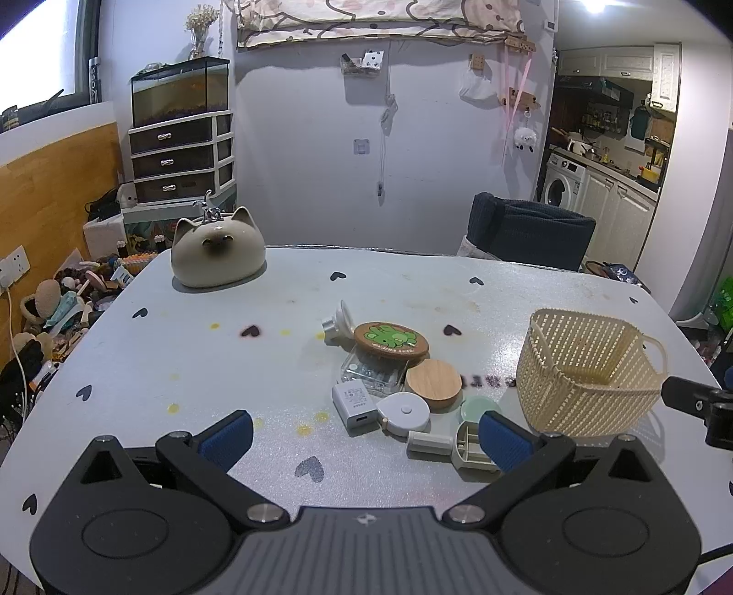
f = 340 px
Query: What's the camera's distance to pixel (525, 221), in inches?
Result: Roughly 30.6 in.
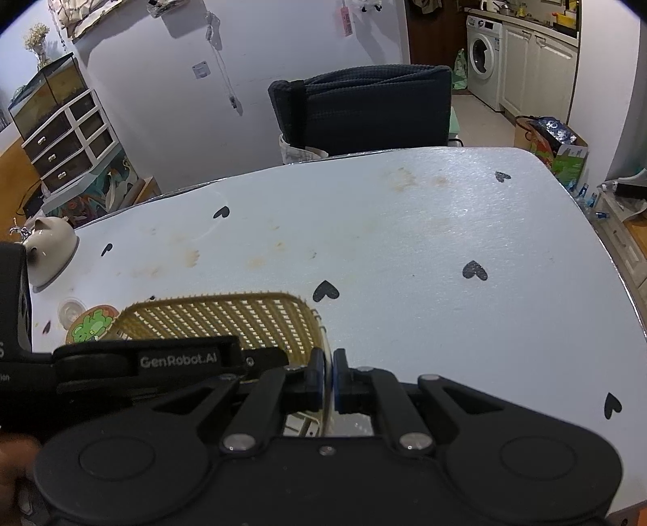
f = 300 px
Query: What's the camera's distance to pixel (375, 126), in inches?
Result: Roughly 21.9 in.
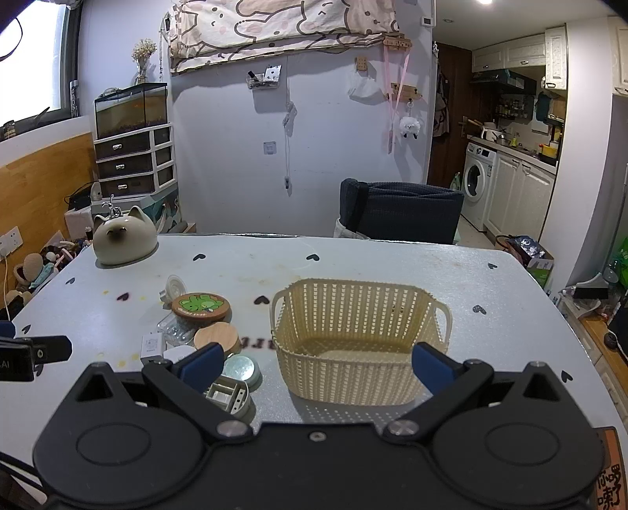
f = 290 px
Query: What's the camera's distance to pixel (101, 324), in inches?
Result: Roughly 16.5 in.
